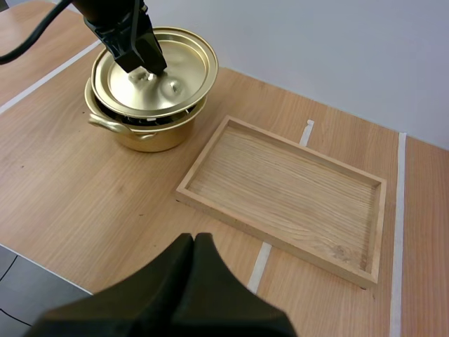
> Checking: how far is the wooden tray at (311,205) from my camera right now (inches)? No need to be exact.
15 in
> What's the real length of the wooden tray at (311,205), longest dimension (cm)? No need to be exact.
26 cm
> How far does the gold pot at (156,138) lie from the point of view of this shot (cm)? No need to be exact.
36 cm
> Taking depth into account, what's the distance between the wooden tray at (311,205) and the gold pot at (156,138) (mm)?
228 mm
